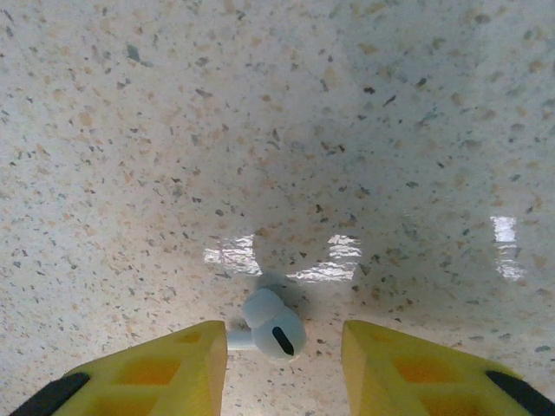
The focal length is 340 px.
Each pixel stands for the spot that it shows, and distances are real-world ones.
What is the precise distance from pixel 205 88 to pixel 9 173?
8.6 cm

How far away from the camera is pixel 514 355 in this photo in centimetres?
9.1

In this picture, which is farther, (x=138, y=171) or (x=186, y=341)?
(x=138, y=171)

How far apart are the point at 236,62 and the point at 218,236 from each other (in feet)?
0.162

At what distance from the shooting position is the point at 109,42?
0.086 metres

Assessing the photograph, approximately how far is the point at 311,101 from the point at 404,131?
2.2 cm

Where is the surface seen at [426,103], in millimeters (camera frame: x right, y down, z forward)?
(31, -23, 72)

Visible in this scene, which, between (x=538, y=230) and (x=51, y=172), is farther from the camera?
(x=51, y=172)

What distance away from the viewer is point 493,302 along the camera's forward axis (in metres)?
0.086

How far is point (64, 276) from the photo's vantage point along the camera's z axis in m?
0.135

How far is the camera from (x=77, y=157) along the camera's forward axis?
10.6 centimetres

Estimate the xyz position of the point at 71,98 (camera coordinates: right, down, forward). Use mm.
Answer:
(-60, -33, 97)

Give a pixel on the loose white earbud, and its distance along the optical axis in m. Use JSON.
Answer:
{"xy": [270, 328], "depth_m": 0.098}

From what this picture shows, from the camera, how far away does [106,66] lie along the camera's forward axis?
0.090 meters

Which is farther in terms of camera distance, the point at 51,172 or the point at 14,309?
the point at 14,309

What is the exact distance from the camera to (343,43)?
0.071 meters

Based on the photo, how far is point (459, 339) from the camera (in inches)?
3.70

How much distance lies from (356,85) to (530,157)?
39 millimetres
